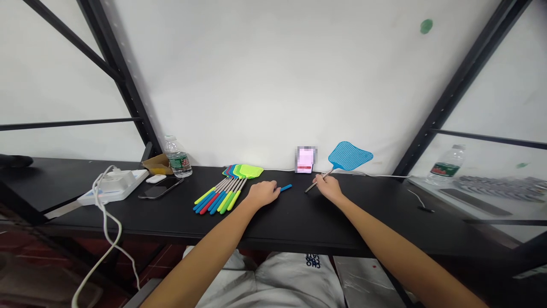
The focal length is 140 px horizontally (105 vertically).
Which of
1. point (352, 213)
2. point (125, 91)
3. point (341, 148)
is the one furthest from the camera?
point (125, 91)

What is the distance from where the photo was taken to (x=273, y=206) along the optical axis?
41.9cm

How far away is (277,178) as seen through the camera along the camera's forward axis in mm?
582

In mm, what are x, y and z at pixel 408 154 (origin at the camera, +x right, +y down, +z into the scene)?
(565, -1, 583)

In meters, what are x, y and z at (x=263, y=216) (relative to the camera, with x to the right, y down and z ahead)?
(-0.036, 0.230, 0.382)

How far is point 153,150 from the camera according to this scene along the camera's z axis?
1.992 feet

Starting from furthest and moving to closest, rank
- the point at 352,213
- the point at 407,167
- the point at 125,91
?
1. the point at 407,167
2. the point at 125,91
3. the point at 352,213

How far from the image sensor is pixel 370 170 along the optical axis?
0.64m

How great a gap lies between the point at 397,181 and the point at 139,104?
116.3 cm

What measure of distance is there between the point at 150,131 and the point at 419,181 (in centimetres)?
121.6

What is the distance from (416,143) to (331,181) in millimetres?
462

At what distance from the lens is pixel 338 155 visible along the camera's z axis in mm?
404

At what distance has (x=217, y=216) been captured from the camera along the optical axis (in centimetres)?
37.2

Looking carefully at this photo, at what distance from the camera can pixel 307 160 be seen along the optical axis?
0.60 metres

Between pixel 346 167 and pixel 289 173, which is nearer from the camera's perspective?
pixel 346 167

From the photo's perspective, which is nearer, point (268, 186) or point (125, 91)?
point (268, 186)

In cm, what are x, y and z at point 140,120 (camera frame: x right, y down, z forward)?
(-54.0, -17.7, 54.2)

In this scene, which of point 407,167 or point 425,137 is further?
point 407,167

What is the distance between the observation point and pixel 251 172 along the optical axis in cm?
59.0

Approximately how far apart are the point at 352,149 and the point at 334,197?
18.3 centimetres

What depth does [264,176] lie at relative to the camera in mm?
596

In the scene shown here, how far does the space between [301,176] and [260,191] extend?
0.28m

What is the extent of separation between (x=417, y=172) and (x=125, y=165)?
138.8 cm
